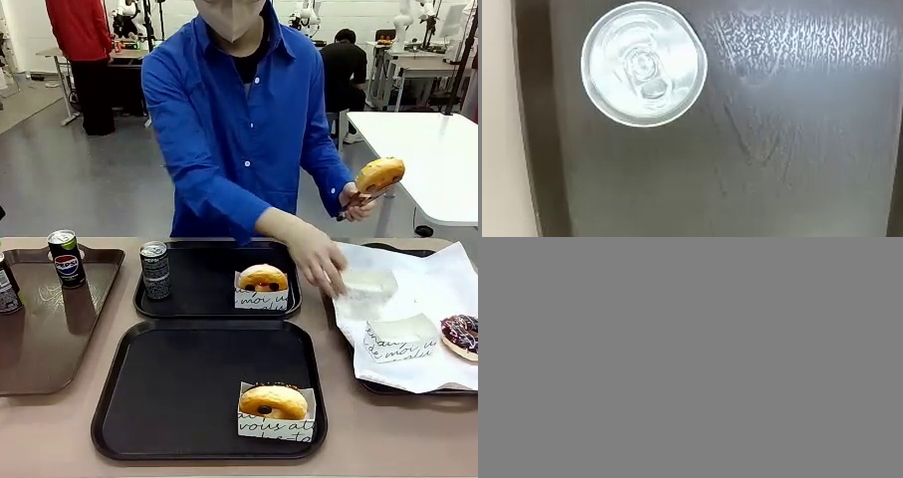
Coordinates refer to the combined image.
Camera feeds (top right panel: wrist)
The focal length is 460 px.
Operator: Does the grey patterned can located at column 645, row 64 fit in 3 inches of space side to side? (yes/no)
Robot: Yes.
Operator: Estimate the camera's range to the grey patterned can located at column 645, row 64. Use inches. A rough figure will do.
Robot: 7
